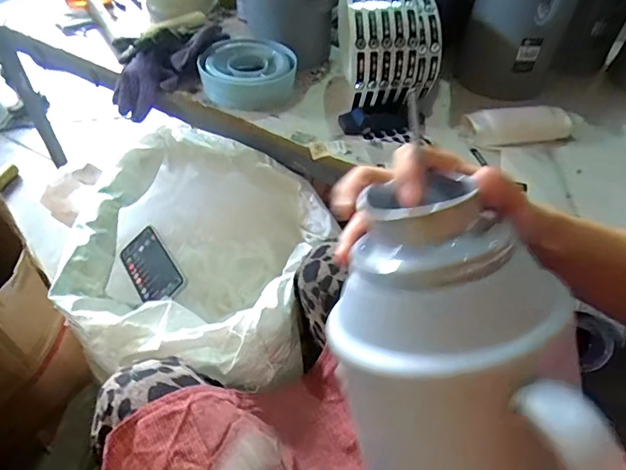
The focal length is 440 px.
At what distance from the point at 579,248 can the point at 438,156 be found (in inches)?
5.84

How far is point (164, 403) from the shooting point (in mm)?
399

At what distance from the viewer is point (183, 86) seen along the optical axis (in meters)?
0.72

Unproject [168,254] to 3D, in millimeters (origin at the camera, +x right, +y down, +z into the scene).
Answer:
(-223, 30, 680)

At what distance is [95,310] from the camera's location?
1.684ft

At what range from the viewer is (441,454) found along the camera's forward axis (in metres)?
0.27

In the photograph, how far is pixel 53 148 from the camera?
1.10 m

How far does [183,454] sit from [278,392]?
18.2 centimetres

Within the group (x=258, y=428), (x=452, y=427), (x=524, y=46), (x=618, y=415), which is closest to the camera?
(x=452, y=427)

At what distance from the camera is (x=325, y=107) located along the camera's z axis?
28.50 inches

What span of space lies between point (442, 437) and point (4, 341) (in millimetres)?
628

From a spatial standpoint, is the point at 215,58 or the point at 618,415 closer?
the point at 215,58

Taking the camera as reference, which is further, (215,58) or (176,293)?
(215,58)

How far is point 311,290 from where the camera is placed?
21.13 inches

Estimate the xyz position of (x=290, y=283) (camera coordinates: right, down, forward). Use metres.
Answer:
(-0.030, 0.066, 0.596)

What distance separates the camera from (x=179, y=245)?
2.226ft

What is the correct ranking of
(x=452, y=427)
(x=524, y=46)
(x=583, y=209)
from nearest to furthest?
1. (x=452, y=427)
2. (x=583, y=209)
3. (x=524, y=46)

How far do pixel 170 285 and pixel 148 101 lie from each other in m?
0.32

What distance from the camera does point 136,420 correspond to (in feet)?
1.28

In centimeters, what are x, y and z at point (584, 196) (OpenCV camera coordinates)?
(37.5, -5.3, 60.9)

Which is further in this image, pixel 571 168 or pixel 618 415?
pixel 618 415

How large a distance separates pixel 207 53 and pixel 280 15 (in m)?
0.16

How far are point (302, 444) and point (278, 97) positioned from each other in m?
0.50
